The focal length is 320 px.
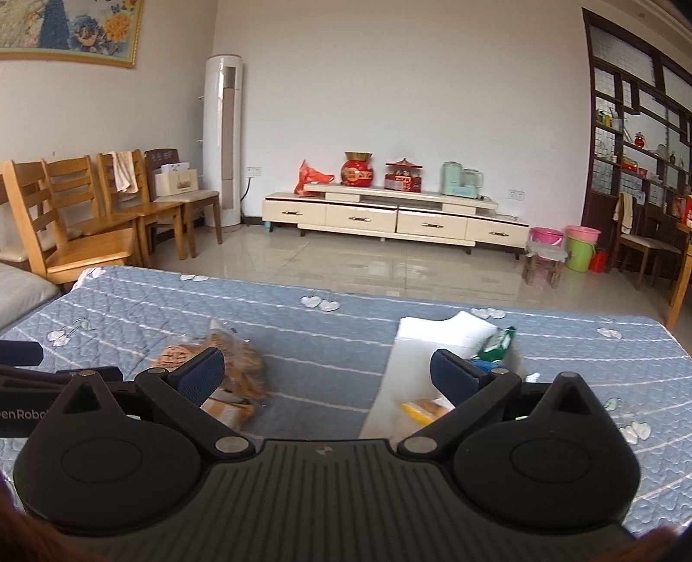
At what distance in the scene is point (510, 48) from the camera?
211.0 cm

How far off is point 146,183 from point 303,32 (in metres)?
2.008

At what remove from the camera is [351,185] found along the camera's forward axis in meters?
2.836

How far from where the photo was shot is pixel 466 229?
2.613 metres

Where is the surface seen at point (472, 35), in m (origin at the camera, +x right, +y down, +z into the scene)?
(1.229, -2.207, 2.156)

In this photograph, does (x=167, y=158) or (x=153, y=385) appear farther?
(x=167, y=158)

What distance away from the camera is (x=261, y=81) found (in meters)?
2.676

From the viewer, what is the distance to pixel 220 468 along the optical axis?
0.160 ft

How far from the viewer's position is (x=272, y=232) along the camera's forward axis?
2.995m

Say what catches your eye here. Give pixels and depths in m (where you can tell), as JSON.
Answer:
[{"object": "green packet", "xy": [498, 344]}, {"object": "white tray", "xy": [433, 335], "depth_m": 0.449}, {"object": "yellow packet", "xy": [422, 409]}]

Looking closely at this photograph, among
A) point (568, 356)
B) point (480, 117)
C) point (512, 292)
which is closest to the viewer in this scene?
point (568, 356)

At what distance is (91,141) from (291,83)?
1874 millimetres

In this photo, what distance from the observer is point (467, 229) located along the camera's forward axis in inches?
102.74

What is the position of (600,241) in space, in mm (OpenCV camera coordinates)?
(2652, -356, 2445)

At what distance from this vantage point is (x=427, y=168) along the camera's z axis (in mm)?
2710

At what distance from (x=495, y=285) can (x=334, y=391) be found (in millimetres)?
2023

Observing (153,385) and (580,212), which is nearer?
(153,385)

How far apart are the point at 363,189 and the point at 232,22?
231.9 cm
